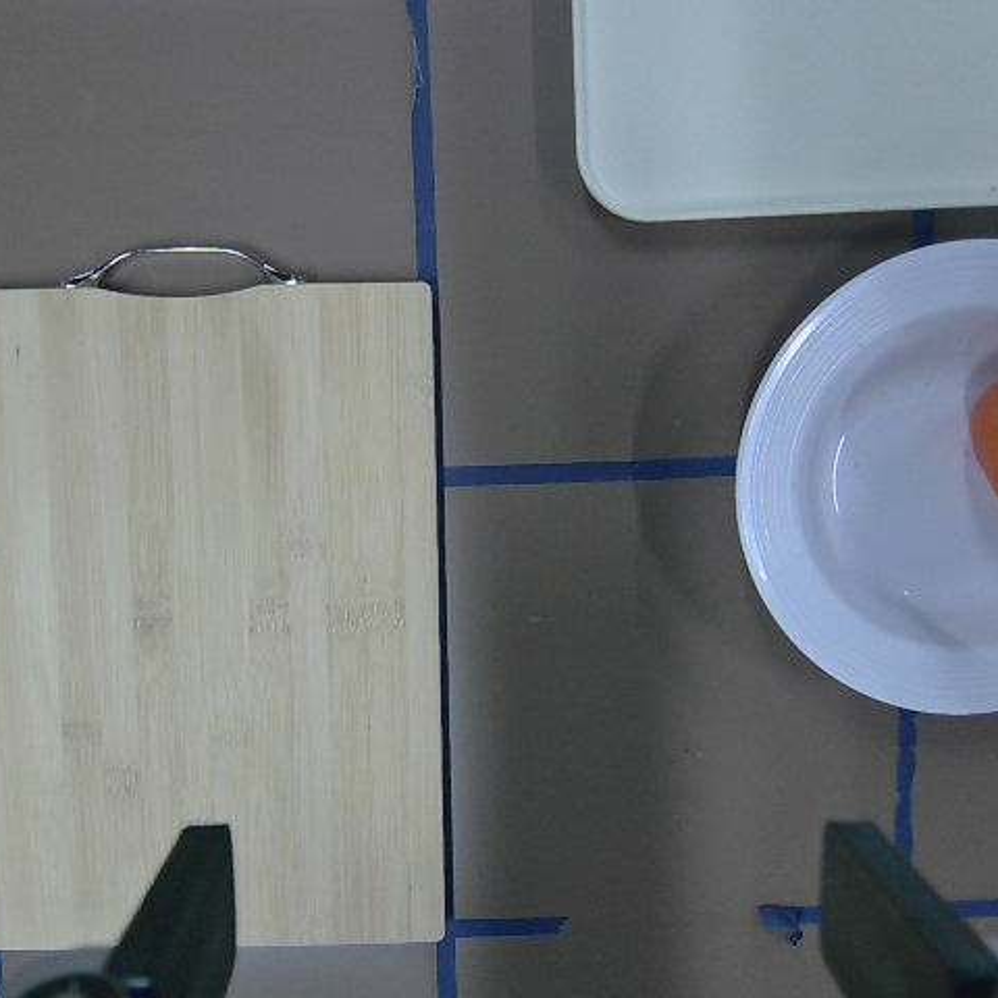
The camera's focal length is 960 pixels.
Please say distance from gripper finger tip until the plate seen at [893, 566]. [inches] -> About 15.0 in.
